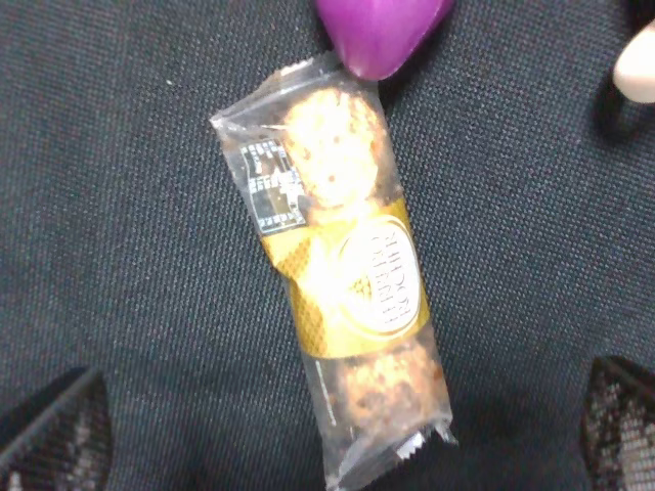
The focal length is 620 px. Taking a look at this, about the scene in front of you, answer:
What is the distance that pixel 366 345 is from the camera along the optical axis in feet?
0.627

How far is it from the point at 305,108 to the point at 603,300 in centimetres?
12.4

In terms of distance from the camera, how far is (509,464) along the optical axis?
0.235 m

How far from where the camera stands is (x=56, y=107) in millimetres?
206

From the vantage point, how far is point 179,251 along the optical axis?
0.714 ft

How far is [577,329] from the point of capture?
22.3cm

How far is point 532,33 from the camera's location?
200mm

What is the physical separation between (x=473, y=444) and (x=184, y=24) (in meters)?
0.179

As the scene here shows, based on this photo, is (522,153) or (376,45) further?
(522,153)

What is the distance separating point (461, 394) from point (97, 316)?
134mm

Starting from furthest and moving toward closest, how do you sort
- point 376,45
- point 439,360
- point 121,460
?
point 121,460
point 439,360
point 376,45

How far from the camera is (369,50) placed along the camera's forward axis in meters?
0.170

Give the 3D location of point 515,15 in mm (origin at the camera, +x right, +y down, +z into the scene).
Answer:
(58, -73, 198)

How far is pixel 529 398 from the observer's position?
0.229 m

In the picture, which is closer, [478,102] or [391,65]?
[391,65]

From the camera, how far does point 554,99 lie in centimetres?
20.4

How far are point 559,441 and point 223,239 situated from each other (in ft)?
0.471

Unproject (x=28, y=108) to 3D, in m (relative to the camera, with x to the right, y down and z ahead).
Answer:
(-0.099, -0.045, 0.206)

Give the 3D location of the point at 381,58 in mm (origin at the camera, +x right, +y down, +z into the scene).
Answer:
(14, -51, 172)

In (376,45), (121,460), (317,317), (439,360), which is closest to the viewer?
(376,45)

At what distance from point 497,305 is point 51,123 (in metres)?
0.164

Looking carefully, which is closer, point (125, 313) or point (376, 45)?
point (376, 45)

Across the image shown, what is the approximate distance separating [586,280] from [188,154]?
0.144 meters
